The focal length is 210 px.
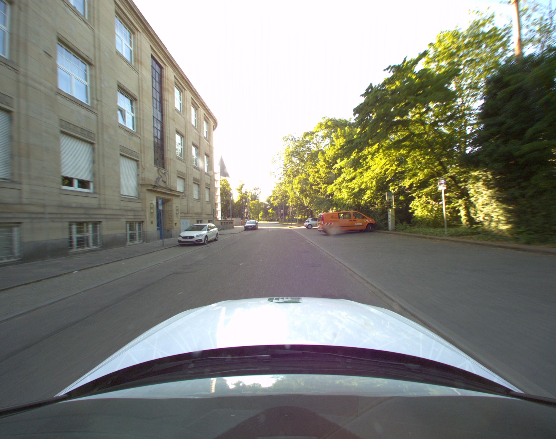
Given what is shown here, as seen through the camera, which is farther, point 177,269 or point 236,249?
point 236,249

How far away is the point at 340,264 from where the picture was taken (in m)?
6.96

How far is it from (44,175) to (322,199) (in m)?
23.6

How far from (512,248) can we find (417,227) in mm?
7574

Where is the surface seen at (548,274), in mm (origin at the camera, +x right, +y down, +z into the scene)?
(5770, 1199, 4498)

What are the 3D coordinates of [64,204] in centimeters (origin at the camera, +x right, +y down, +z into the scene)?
(-1001, -61, 957)

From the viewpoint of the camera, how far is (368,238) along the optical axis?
13303 mm

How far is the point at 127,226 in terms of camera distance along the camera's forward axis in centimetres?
1322

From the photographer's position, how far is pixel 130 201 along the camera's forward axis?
1355cm

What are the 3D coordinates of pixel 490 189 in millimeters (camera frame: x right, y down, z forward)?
(8794, -1189, 8772)

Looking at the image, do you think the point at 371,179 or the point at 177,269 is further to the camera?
the point at 371,179

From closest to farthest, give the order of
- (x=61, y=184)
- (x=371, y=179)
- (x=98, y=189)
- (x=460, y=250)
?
(x=460, y=250), (x=61, y=184), (x=98, y=189), (x=371, y=179)

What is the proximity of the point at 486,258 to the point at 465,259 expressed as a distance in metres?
0.60

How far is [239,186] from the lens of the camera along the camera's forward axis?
252 feet

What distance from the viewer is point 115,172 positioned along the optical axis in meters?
12.3

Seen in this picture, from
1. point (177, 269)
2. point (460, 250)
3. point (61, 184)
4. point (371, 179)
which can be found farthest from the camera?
point (371, 179)

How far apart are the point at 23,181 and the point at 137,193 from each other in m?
6.41

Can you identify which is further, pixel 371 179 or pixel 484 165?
pixel 371 179

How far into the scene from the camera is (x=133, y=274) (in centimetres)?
680

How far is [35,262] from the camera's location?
8170 millimetres

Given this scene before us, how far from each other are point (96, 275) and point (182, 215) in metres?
13.9

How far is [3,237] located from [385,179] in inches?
874

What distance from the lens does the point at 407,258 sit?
23.0 feet
